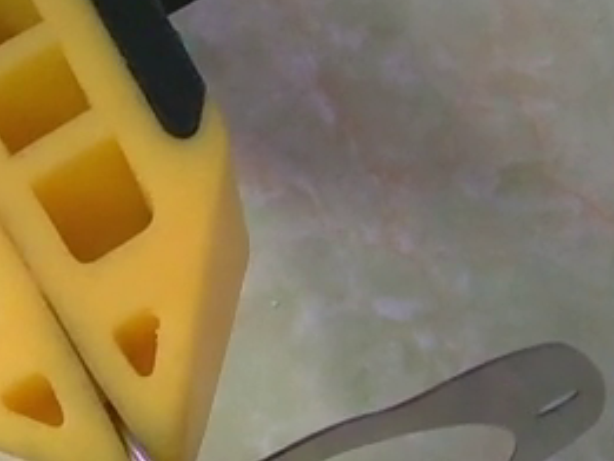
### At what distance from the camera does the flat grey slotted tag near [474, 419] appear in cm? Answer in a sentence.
In this image, the depth of the flat grey slotted tag near [474, 419] is roughly 28.7 cm.

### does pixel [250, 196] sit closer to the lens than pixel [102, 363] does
No

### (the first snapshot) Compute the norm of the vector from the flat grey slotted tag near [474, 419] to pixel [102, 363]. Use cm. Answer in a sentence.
A straight line from the flat grey slotted tag near [474, 419] to pixel [102, 363] would be 21.4 cm long.

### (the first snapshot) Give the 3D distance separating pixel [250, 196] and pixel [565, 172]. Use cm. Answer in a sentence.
The distance from pixel [250, 196] to pixel [565, 172] is 10.8 cm.

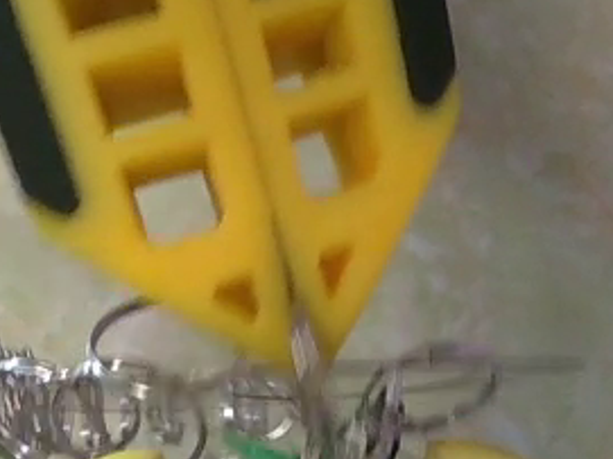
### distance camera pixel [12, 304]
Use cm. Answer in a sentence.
Seen from the camera, pixel [12, 304] lies at a depth of 30.6 cm.

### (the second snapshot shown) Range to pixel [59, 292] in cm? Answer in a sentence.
Pixel [59, 292] has a depth from the camera of 30.9 cm.

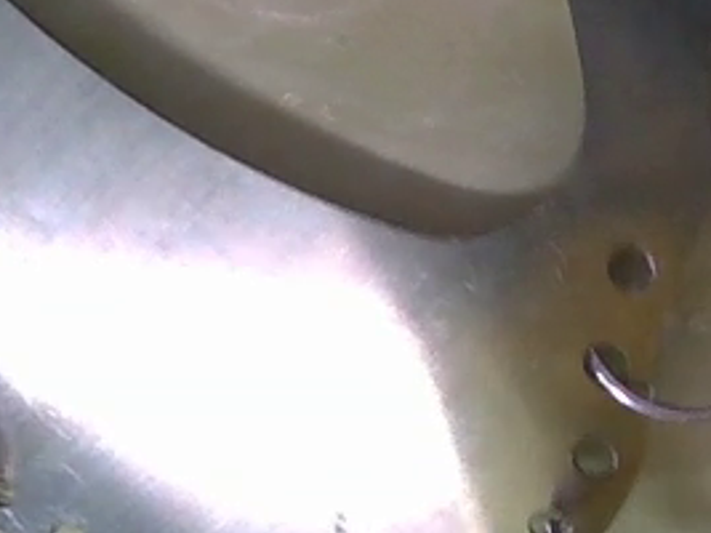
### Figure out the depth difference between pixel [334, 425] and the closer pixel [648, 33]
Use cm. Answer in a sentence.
The depth of pixel [334, 425] exceeds that of pixel [648, 33] by 2.5 cm.

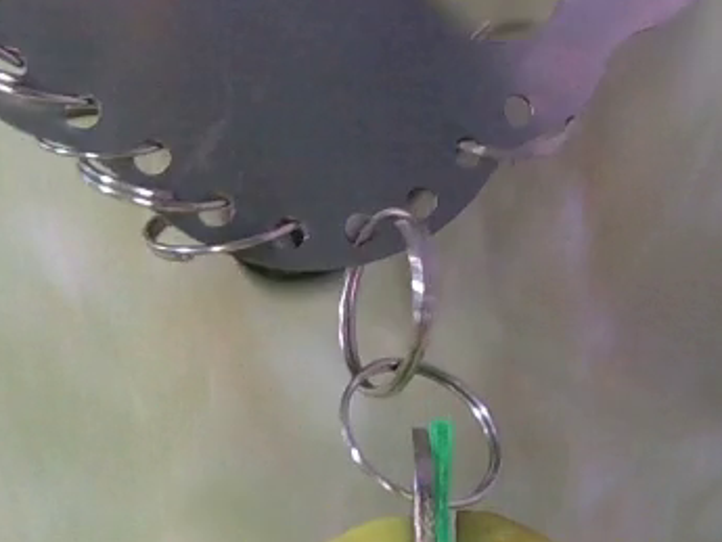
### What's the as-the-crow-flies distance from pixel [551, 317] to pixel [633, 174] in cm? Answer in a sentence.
The Euclidean distance from pixel [551, 317] to pixel [633, 174] measures 3.2 cm.

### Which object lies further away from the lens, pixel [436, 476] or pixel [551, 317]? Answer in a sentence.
Of the two, pixel [436, 476] and pixel [551, 317], the farther is pixel [551, 317].

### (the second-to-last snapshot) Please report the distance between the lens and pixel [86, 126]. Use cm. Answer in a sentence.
Seen from the camera, pixel [86, 126] lies at a depth of 11.3 cm.

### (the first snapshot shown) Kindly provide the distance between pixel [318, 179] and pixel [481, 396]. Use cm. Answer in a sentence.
As the crow flies, pixel [318, 179] to pixel [481, 396] is 9.3 cm.

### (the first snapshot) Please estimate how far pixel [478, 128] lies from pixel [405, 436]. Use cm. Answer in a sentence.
In the real scene, pixel [478, 128] and pixel [405, 436] are separated by 11.6 cm, point to point.

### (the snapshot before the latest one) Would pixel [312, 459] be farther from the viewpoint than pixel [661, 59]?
Yes

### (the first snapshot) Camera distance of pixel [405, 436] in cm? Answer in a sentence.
Along the camera's viewing axis, pixel [405, 436] is 28.5 cm out.

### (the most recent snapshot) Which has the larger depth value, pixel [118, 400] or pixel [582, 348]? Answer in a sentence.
When pixel [118, 400] and pixel [582, 348] are compared by camera distance, the farther is pixel [582, 348].

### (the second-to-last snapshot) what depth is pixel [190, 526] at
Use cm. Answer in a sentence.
Measured from the camera, pixel [190, 526] is 12.5 cm away.

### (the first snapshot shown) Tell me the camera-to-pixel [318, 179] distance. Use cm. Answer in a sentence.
The z-distance from the camera to pixel [318, 179] is 32.9 cm.

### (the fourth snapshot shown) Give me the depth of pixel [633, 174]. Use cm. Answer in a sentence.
Pixel [633, 174] is at a depth of 15.4 cm.

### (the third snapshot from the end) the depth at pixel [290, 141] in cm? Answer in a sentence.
The z-distance from the camera to pixel [290, 141] is 10.2 cm.

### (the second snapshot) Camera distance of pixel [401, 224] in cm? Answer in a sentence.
Measured from the camera, pixel [401, 224] is 10.5 cm away.

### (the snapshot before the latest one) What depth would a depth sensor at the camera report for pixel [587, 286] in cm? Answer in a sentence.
The camera is separated from pixel [587, 286] by 9.8 cm.

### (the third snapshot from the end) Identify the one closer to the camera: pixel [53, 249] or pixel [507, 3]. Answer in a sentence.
Of pixel [53, 249] and pixel [507, 3], the lower depth value goes to pixel [53, 249].

